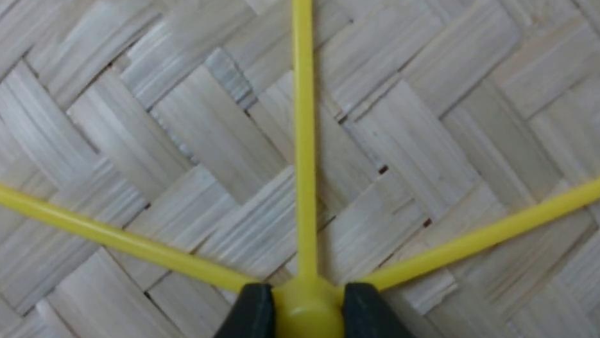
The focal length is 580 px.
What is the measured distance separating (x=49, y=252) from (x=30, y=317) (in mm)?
14

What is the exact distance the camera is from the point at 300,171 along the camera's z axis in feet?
0.39

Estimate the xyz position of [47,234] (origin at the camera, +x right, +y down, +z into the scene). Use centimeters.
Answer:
(-5.4, 1.4, 12.3)

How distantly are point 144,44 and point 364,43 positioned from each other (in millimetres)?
45

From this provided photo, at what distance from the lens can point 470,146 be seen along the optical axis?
0.403 feet

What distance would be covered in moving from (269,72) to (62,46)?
0.143ft

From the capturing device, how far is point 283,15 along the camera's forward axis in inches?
4.73

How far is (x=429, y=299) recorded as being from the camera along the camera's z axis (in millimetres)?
122

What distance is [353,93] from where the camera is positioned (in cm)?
12.1

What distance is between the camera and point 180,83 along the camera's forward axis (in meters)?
0.12

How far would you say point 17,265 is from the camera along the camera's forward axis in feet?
0.41

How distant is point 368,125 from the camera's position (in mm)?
122

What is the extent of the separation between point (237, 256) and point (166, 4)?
54 millimetres

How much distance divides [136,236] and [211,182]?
1.9 cm

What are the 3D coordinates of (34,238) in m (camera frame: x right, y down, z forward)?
(-0.057, 0.015, 0.124)

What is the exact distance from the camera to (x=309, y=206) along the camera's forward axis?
11.7cm

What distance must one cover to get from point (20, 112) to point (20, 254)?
3.0 centimetres

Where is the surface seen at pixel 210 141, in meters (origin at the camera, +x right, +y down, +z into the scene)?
(-0.019, -0.006, 0.121)
